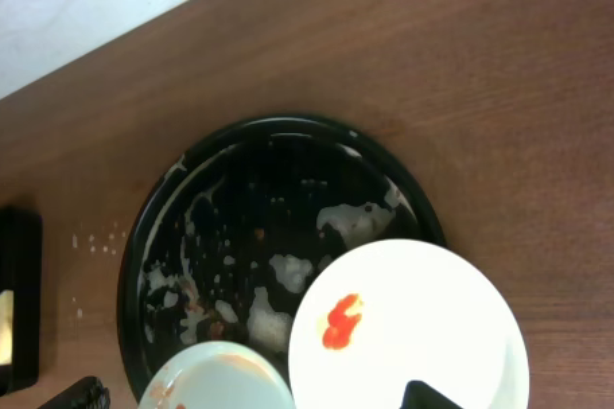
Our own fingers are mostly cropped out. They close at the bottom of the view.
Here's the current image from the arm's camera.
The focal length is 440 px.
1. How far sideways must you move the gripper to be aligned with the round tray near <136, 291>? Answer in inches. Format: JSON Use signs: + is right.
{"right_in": -5.5}
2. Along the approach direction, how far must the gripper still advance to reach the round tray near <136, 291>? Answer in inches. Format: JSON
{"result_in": 14.8}
